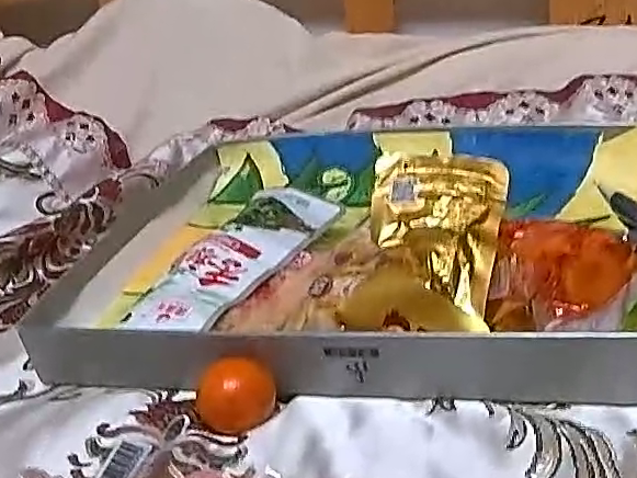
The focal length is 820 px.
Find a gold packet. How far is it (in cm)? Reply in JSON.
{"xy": [434, 208], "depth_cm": 36.4}
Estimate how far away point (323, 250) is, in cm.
44.0
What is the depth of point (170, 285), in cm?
39.8
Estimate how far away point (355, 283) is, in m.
0.37
